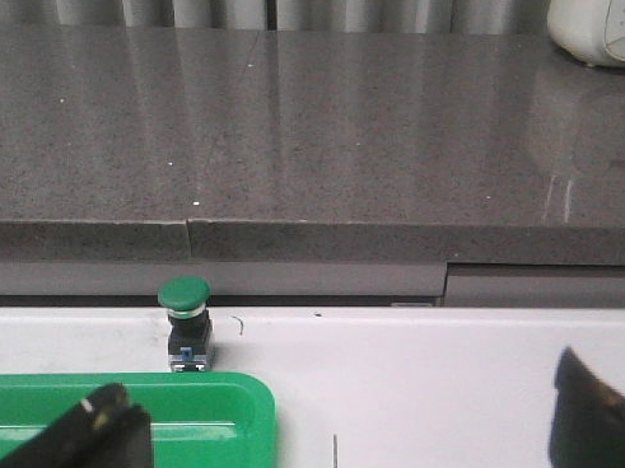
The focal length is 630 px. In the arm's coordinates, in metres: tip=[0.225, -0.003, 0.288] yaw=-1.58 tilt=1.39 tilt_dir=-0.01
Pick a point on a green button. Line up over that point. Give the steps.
Green button: at (186, 322)
Going straight down, the gripper lands: below the image
Offset right in the image ≈ -0.120 m
Offset up in the image ≈ 0.295 m
Image right, in the arm's axes = (cos(yaw), sin(yaw)) = (cos(-1.58), sin(-1.58)) = (-0.009, -1.000)
Image up, in the arm's axes = (-sin(yaw), cos(yaw)) = (1.000, -0.009)
Move = offset right · image right + offset up · image up = -0.120 · (-0.009, -1.000) + 0.295 · (1.000, -0.009) = (0.296, 0.117) m
New position = tip + move = (0.225, -0.003) + (0.296, 0.117) = (0.521, 0.114) m
Length of the move = √(0.296² + 0.117²) = 0.318 m
Lined up to begin with (within 0.02 m)? 0.318 ≥ 0.02, so no
